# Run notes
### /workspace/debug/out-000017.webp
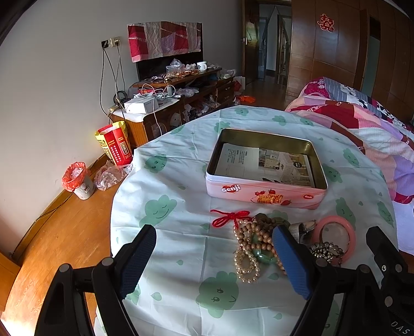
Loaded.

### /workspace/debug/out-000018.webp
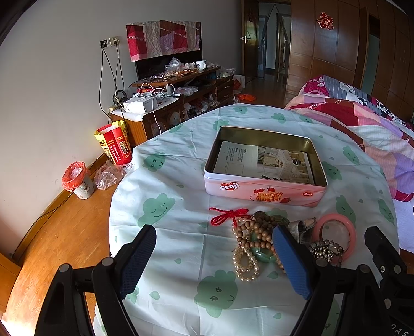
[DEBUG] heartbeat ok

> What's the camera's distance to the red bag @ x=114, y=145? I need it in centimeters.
117.5
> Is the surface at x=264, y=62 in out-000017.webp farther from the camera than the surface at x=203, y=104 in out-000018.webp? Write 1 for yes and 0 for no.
1
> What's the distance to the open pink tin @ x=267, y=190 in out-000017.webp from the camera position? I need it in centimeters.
24.1
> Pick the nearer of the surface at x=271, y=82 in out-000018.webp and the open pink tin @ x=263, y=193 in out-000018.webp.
open pink tin @ x=263, y=193 in out-000018.webp
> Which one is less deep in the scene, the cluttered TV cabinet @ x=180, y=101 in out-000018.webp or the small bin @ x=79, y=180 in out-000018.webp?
small bin
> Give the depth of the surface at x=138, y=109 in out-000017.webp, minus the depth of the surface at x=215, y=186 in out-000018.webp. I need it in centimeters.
79.1
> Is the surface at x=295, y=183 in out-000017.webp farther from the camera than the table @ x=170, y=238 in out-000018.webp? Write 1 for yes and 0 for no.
1
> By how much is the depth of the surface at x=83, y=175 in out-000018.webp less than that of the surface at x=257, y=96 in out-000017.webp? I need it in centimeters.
159.9
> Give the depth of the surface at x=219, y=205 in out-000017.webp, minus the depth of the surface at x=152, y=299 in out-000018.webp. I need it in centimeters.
11.6
